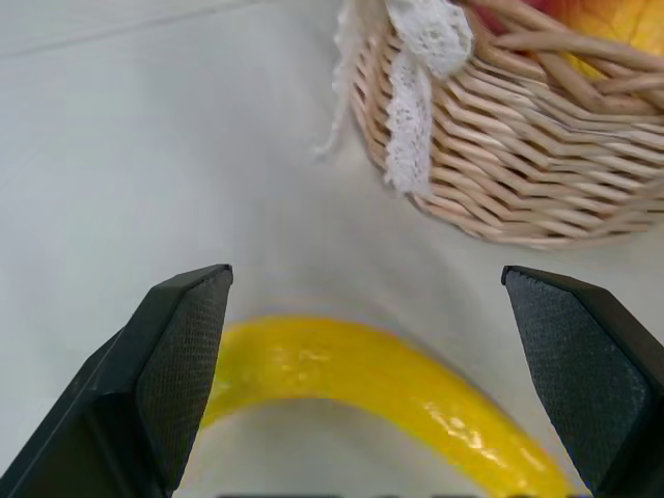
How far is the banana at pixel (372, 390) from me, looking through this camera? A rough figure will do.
14 centimeters
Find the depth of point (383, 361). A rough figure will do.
14 centimeters
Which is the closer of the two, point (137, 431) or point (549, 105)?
point (137, 431)
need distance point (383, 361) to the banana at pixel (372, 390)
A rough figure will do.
1 centimeter
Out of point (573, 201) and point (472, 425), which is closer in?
point (472, 425)
